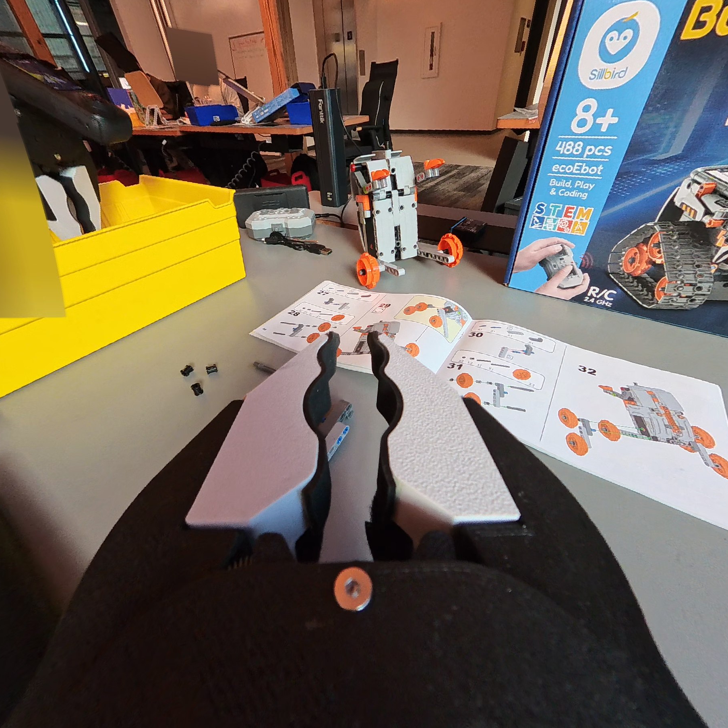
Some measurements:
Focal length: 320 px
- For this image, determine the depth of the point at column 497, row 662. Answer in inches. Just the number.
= 1.7
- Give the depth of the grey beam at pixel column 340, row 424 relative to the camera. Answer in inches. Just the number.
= 8.6
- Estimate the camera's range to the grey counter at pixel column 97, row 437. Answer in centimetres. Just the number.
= 23.2
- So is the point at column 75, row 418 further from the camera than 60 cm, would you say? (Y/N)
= N
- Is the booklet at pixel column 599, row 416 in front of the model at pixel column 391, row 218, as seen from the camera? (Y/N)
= Y
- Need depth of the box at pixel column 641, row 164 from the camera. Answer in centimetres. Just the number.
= 25.3
